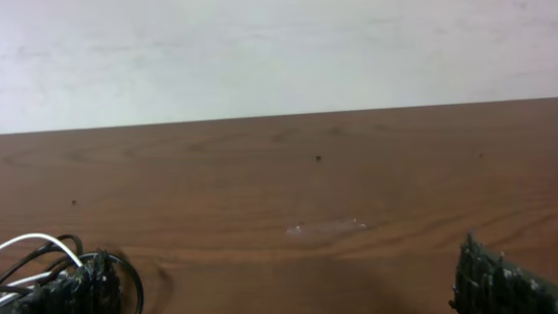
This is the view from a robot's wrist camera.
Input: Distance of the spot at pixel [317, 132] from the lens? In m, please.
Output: 0.546
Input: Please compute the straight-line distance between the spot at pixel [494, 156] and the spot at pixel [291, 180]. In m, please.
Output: 0.272
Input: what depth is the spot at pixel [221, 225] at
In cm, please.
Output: 37.2
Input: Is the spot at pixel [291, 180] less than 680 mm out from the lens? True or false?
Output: True
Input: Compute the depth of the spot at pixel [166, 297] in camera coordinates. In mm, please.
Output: 295
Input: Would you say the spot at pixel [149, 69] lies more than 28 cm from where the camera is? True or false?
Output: True
